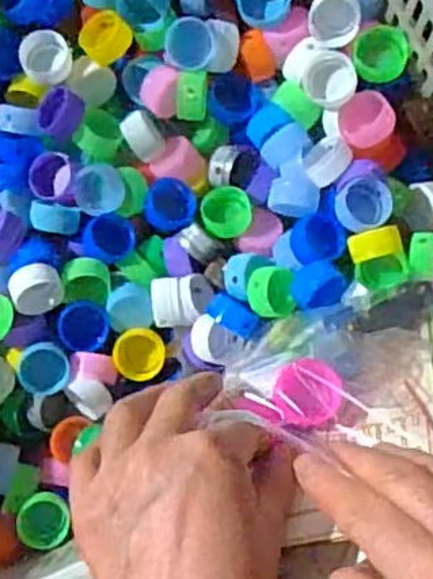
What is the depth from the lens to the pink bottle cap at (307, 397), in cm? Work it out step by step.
Opposite edges: (271, 395), (343, 395)
Real size across the line of sight ≈ 3.6 cm
Apparent size = 343 - 271 = 72 px
Focal length ≈ 770 px
Distance from the camera = focal length * real size / apparent size = 770 * 3.6 / 72 = 38.5 cm
